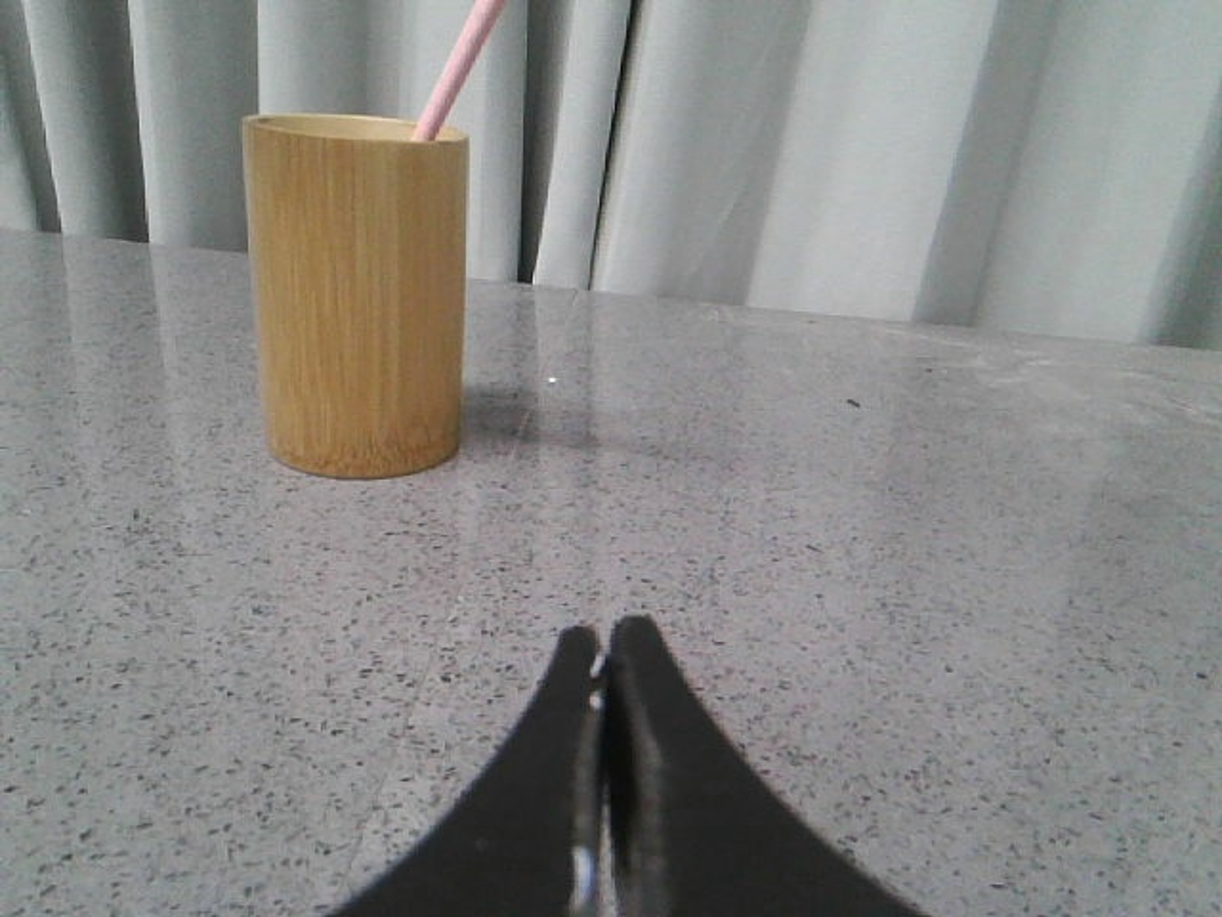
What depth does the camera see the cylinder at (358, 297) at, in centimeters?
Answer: It's 33.4 cm away.
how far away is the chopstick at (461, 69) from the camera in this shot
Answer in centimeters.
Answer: I'd estimate 31.6 cm.
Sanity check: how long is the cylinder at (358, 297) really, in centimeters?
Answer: Around 14.7 cm, longest side.
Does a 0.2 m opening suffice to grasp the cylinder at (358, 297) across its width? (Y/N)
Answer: Y
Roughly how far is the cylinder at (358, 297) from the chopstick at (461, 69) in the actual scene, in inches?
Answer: I get 3.3 in.
